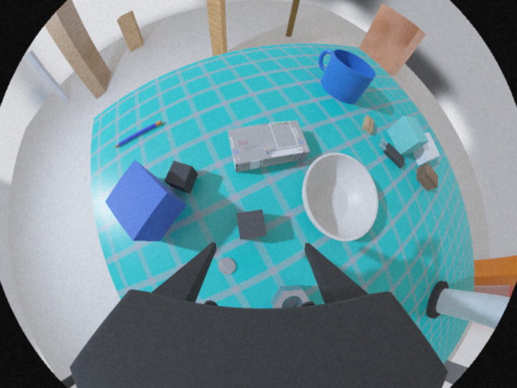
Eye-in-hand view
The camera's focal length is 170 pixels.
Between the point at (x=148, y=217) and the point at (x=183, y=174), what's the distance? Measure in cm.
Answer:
6.5 cm
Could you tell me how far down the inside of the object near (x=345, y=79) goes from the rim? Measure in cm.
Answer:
7.1 cm
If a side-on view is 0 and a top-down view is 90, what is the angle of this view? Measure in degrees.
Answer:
75°
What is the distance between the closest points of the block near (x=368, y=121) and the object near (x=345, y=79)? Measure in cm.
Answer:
3.8 cm
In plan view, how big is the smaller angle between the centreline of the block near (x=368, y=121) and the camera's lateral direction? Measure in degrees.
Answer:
60°
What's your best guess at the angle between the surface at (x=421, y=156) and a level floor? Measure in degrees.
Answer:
90°
